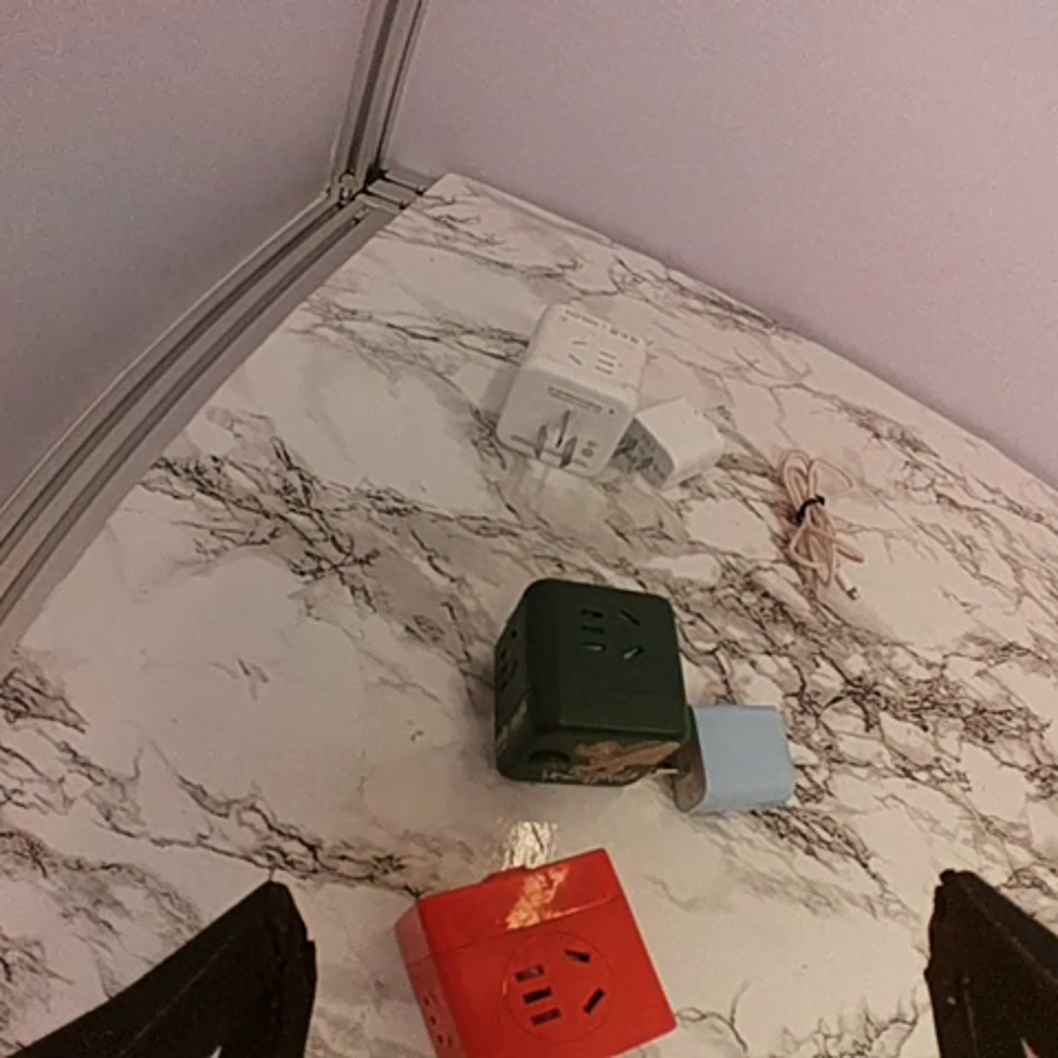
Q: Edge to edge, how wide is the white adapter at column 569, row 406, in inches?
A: 2.2 in
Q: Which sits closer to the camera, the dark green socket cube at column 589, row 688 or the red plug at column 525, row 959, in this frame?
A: the red plug
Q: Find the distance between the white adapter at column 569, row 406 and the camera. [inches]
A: 13.3 in
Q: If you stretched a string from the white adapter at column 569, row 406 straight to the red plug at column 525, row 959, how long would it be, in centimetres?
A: 23.7 cm
